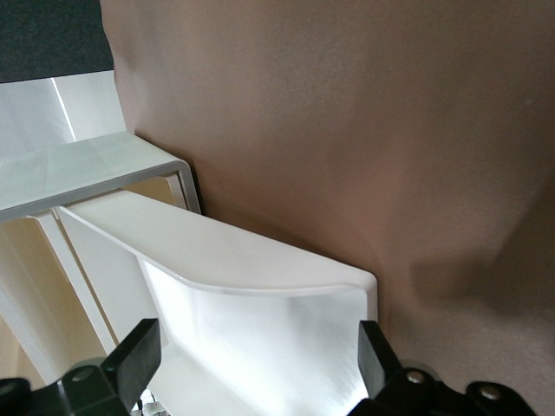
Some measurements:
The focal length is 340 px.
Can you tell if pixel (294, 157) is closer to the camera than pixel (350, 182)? nope
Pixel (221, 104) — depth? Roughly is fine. It's roughly 273 millimeters from the lens.
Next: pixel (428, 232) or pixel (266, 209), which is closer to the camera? That's pixel (428, 232).
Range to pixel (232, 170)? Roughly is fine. The depth is 298 millimeters.
